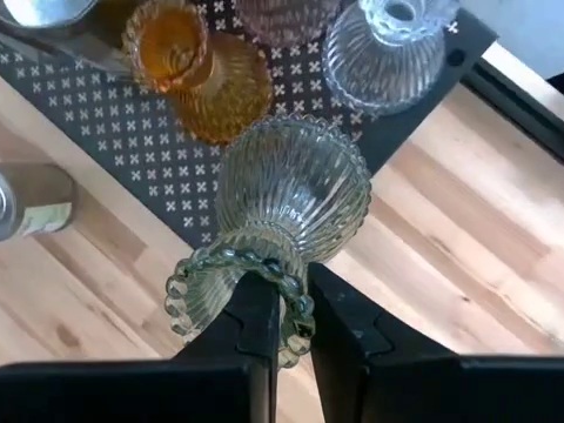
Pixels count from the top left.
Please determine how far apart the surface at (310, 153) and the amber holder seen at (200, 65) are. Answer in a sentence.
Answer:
They're about 65mm apart.
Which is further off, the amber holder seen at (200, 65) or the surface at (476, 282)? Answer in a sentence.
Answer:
That's the surface at (476, 282).
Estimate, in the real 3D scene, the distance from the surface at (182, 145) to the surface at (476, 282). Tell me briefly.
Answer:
Estimated: 292mm.
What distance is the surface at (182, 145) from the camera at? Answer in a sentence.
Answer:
Its depth is about 245mm.
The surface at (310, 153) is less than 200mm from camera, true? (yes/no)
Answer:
yes
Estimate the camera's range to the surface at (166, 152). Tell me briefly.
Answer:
246mm from the camera.
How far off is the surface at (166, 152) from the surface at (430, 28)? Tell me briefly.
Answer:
Close to 169mm.
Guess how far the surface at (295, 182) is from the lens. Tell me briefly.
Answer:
About 123mm.
